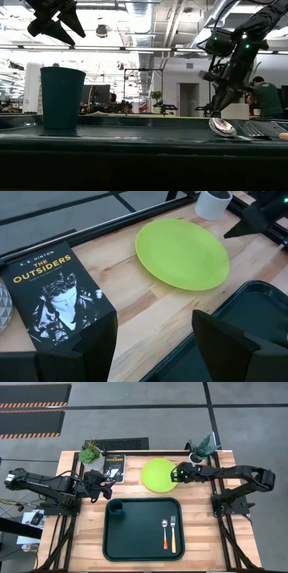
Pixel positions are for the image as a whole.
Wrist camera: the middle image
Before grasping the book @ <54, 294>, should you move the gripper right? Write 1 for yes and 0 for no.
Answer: 0
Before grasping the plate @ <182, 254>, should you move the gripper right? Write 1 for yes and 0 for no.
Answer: 1
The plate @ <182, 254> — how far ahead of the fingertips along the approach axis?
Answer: 37.4 cm
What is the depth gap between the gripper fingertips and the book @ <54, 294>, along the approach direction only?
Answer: 20.9 cm
